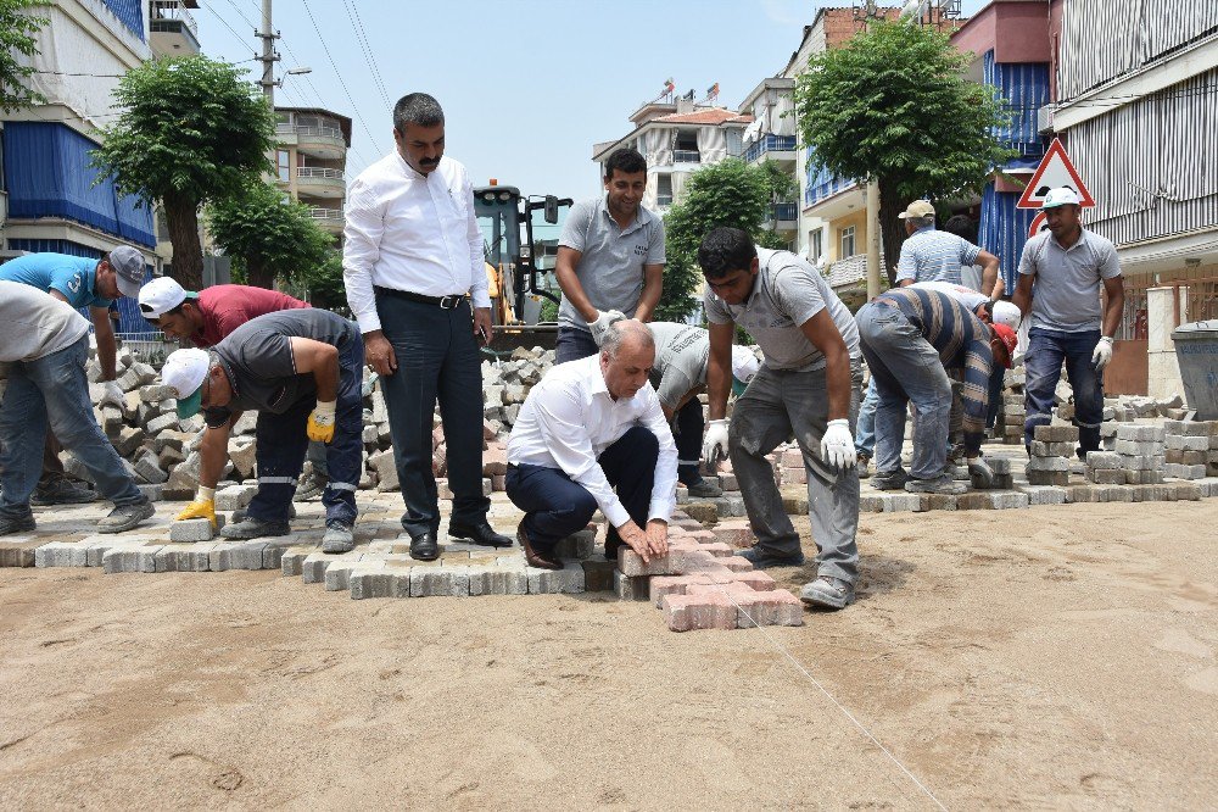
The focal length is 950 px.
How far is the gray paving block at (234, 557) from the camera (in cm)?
477.0
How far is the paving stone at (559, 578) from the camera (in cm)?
412.9
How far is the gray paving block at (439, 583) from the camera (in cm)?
409.8
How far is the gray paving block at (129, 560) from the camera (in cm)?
474.6
